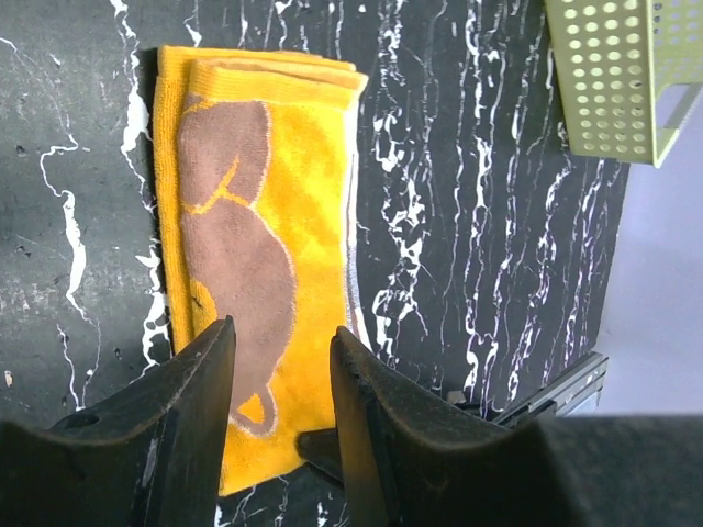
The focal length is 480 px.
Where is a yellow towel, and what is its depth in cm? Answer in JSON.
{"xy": [257, 132], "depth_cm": 25.2}
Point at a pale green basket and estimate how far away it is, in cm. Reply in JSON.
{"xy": [635, 46], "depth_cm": 40.4}
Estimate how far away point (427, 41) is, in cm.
34.5
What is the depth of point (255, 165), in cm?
25.8
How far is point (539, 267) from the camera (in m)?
0.555
